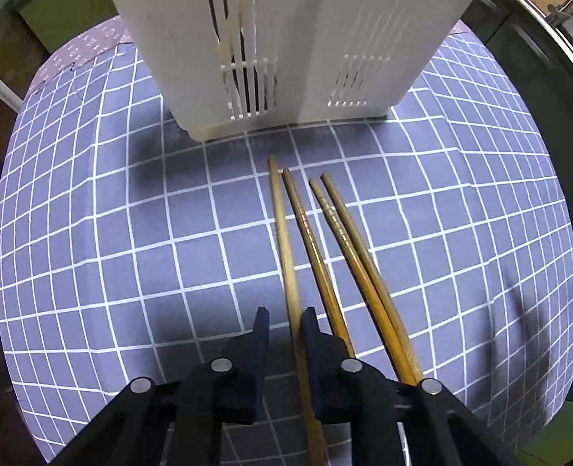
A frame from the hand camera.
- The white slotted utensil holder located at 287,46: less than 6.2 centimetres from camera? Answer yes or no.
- no
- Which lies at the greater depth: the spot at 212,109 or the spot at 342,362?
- the spot at 212,109
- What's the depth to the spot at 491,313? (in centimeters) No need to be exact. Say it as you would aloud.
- fourteen centimetres
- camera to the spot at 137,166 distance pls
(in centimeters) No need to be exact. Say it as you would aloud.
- fourteen centimetres
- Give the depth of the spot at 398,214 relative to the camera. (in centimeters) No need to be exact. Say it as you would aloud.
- fifteen centimetres
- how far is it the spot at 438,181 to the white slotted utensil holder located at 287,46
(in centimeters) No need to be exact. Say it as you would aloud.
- thirteen centimetres
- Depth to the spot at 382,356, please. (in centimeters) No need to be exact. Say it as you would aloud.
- thirteen centimetres
